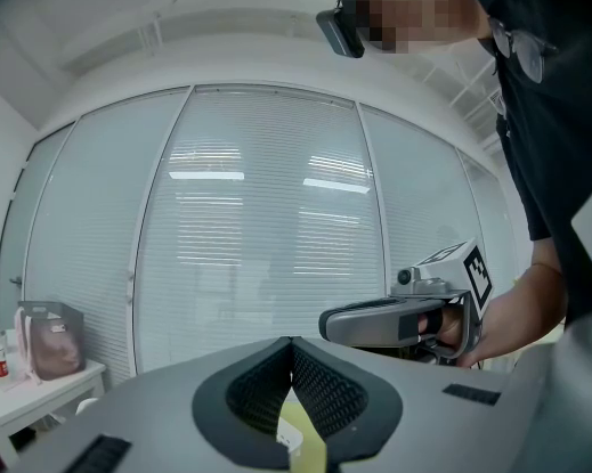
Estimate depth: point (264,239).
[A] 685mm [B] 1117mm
A

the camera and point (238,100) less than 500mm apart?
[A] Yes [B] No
B

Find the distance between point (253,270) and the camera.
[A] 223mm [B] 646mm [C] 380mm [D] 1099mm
B

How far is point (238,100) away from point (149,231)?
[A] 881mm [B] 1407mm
A

